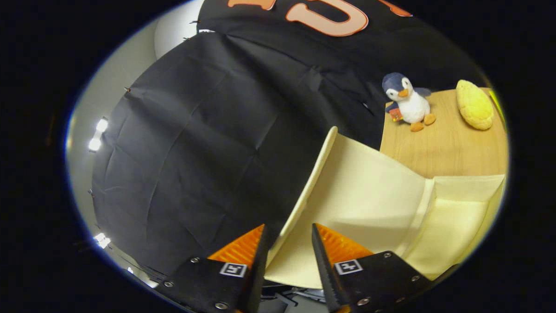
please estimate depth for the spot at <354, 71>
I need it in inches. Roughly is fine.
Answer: 24
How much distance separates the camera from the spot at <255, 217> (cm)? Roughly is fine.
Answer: 65
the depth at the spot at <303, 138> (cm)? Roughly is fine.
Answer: 75
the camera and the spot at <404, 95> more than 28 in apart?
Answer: Nope
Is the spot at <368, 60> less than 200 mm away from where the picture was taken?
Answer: Nope
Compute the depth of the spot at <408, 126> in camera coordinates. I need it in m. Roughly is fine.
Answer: 0.40
